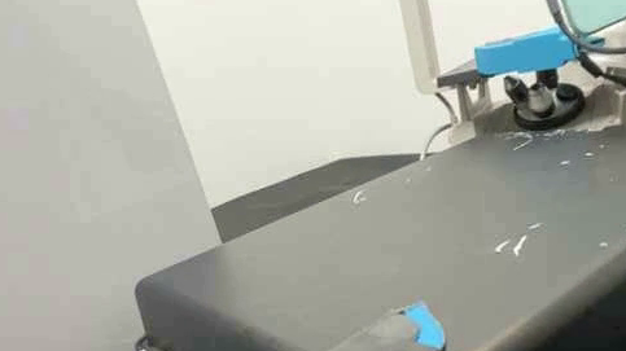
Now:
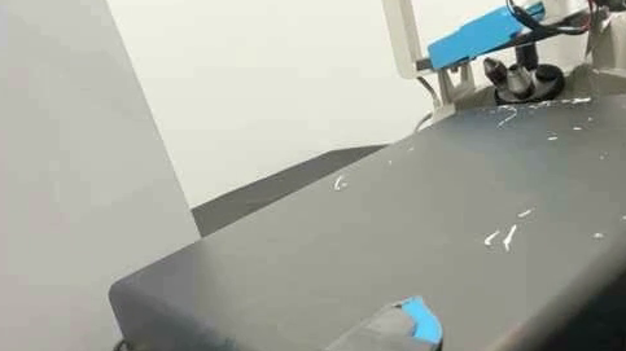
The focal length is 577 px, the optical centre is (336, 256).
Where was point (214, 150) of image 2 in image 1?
[231, 157]
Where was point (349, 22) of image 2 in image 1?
[368, 36]
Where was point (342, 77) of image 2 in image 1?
[359, 89]
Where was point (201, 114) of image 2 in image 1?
[220, 121]
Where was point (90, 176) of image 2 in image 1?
[120, 178]
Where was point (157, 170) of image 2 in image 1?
[183, 174]
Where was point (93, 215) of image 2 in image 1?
[122, 216]
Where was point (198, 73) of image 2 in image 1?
[219, 81]
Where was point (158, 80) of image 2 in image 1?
[180, 87]
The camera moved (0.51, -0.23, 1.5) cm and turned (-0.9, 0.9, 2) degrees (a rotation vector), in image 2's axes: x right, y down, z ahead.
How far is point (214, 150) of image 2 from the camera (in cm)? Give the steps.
Match in image 1: (231, 157)
Lens distortion: small
Without the rotation = (231, 157) rotated by (0.9, -0.9, -2) degrees = (218, 151)
Parallax in x = 218 - 214 = 4 px, too small to triangulate
Depth ~ 132.0 cm
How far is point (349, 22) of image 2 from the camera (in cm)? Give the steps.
Match in image 1: (368, 36)
Lens distortion: small
Without the rotation = (368, 36) rotated by (0.9, -0.9, -2) degrees = (351, 25)
Parallax in y = 25 - 22 = 3 px, too small to triangulate
Depth ~ 127.3 cm
